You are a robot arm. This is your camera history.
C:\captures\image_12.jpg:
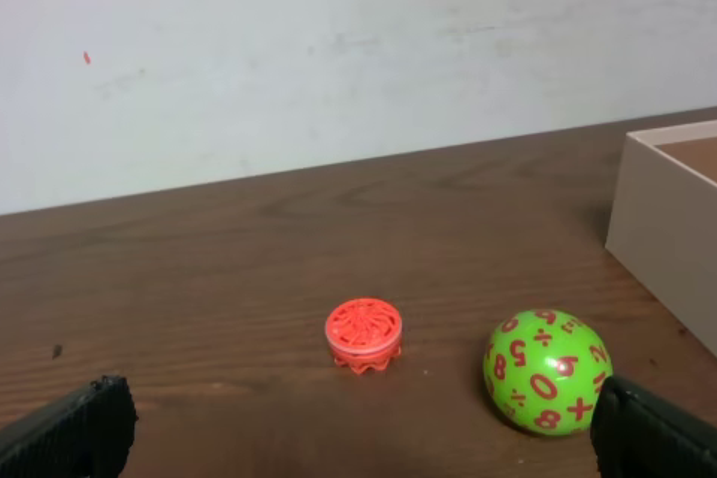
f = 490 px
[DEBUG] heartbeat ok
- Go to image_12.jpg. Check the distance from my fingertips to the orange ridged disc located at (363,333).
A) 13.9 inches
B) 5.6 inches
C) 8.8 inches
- C) 8.8 inches
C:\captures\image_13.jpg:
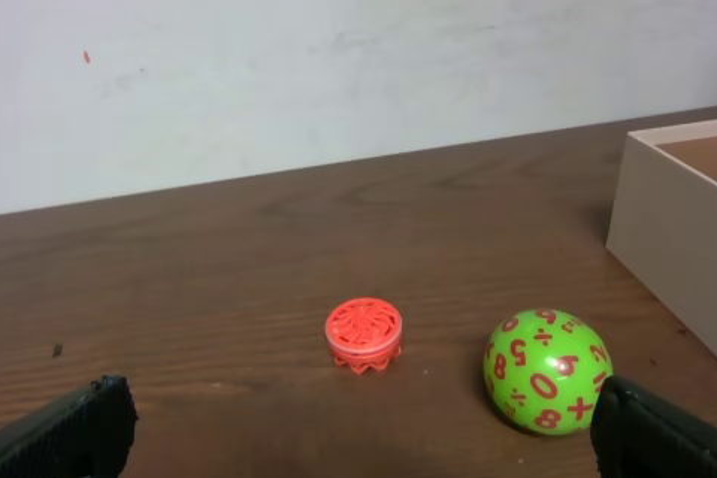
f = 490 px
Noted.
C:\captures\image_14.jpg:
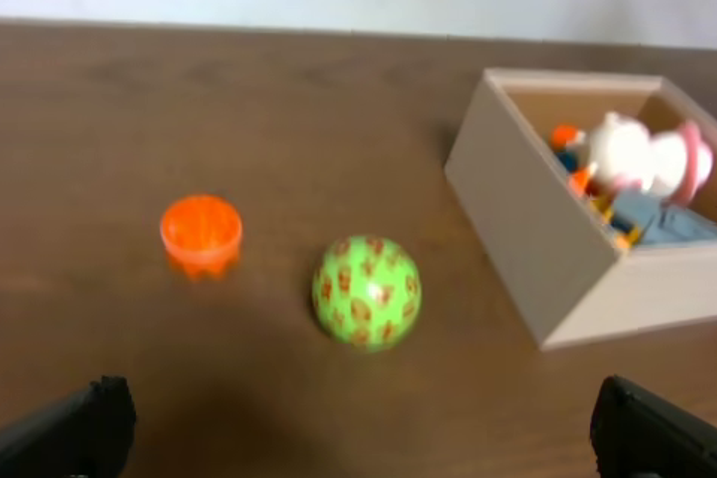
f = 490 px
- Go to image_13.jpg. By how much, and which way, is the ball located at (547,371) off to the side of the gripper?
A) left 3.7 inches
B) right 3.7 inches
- B) right 3.7 inches
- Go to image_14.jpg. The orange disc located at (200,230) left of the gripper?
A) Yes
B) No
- A) Yes
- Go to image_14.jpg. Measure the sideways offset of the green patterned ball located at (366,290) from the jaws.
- Right 0.3 inches
